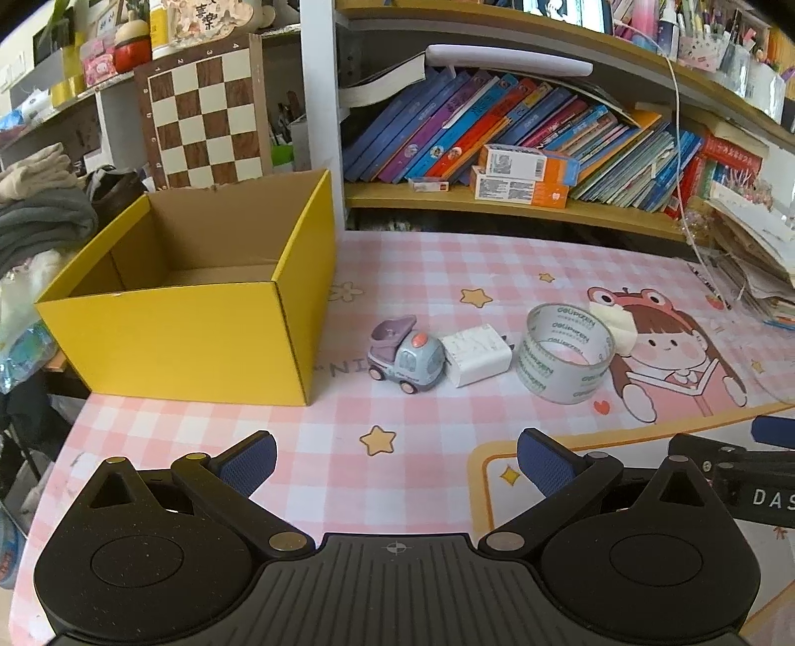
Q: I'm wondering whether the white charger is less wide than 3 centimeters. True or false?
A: False.
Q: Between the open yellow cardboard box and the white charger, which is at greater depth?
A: The farther one is the white charger.
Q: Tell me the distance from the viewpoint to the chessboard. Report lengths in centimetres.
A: It's about 30.2 centimeters away.
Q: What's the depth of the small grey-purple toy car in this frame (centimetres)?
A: Maybe 27.8 centimeters.
